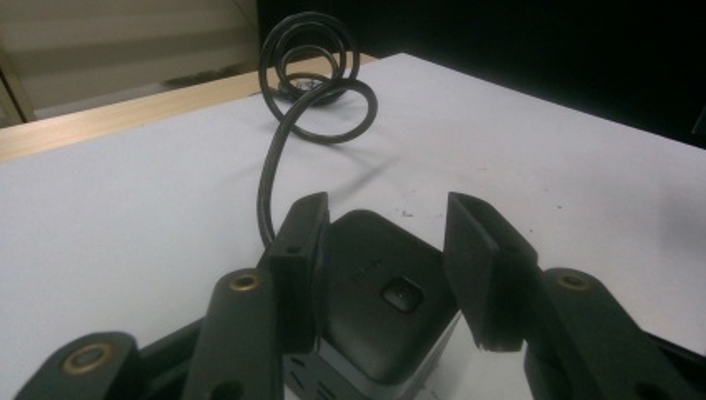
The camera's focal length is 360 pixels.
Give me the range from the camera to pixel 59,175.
Approx. 238 millimetres.

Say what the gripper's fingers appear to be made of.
Black plastic

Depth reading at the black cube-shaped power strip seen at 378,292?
Approx. 122 millimetres.

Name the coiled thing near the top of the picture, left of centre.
A dark cable

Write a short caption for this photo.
A robot gripper reaches around a dark, corded cube-shaped device on a white surface.

